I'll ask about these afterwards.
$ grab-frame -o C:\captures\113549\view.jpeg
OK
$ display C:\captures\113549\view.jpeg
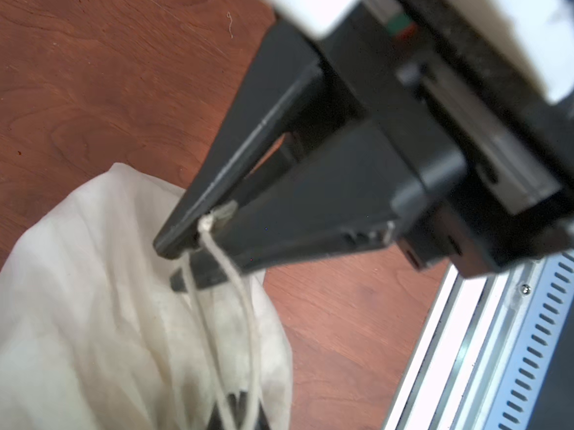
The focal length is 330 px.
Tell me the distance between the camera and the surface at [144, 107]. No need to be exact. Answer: 0.32 meters
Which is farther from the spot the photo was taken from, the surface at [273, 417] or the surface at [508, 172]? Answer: The surface at [273, 417]
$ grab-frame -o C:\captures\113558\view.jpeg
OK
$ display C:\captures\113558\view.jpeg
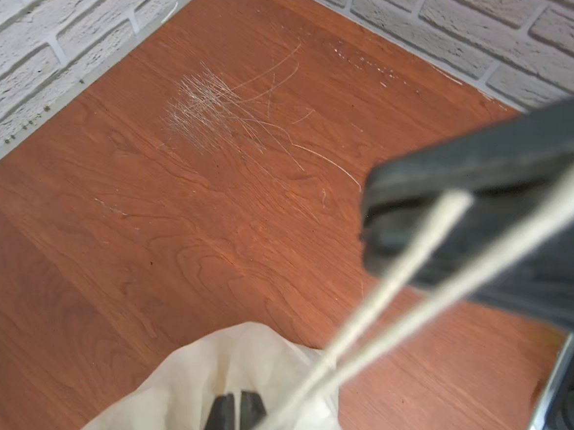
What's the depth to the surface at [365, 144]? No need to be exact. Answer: 0.50 meters
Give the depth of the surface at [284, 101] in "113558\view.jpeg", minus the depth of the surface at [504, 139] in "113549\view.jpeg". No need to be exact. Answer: 0.44 meters
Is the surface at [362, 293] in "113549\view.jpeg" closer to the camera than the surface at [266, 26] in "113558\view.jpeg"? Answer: Yes
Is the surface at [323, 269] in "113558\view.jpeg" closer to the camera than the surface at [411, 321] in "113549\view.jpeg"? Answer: No
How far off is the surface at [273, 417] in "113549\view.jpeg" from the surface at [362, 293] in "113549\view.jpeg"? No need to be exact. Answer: 0.25 meters
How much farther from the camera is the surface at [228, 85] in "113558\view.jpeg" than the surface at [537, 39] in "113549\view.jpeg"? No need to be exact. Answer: 0.45 meters
